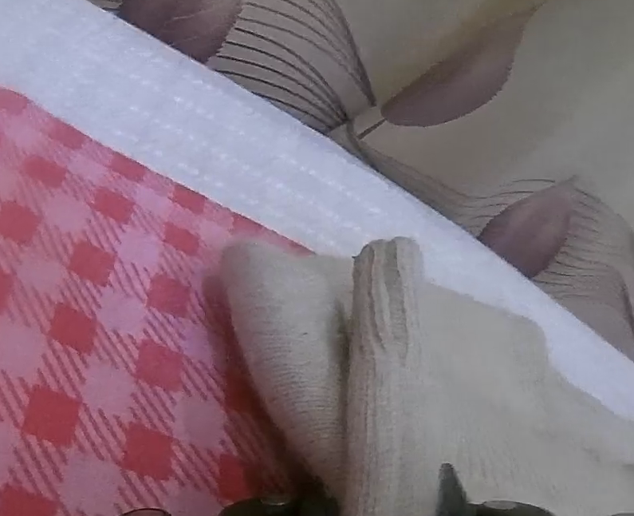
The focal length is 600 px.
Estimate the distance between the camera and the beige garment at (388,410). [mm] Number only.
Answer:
120
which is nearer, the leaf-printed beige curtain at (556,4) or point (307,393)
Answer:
point (307,393)
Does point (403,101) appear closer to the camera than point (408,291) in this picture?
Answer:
No
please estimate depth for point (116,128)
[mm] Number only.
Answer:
197
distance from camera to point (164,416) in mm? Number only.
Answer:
129
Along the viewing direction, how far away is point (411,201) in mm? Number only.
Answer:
321
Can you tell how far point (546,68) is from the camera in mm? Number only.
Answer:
308
